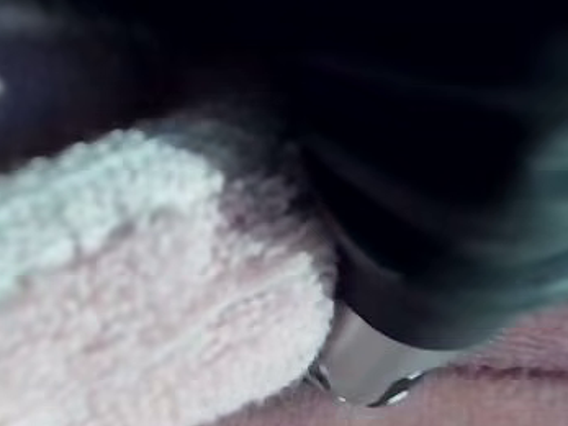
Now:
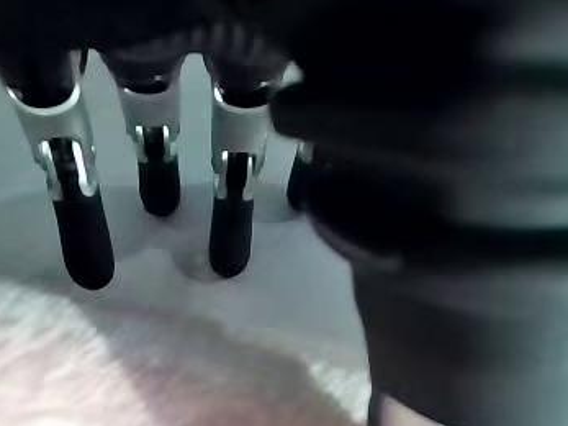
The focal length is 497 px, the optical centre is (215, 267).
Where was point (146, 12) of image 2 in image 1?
moved
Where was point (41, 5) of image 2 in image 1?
moved
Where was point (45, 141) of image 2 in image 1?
moved
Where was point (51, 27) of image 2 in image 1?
moved
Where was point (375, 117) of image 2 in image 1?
on the gripper
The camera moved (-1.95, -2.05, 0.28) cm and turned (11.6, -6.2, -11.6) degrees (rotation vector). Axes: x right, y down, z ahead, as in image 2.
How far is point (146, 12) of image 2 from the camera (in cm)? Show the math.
Match in image 1: it moved, so can't triangulate
Estimated depth ≈ 8.7 cm
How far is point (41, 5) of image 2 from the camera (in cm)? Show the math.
Match in image 1: it moved, so can't triangulate
Estimated depth ≈ 9.0 cm
